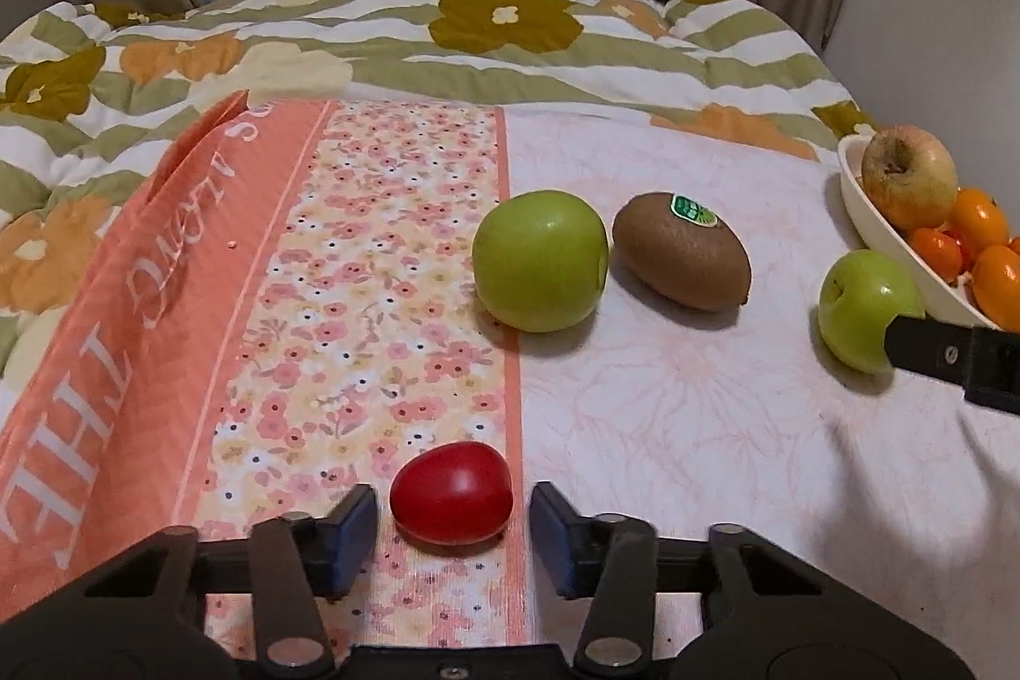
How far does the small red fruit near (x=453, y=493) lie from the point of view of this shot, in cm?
14.8 centimetres from the camera.
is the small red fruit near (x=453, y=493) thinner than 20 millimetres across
no
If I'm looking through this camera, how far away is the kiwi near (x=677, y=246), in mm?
It's 197 millimetres away.
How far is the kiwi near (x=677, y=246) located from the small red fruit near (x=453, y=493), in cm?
approx 13.2 centimetres
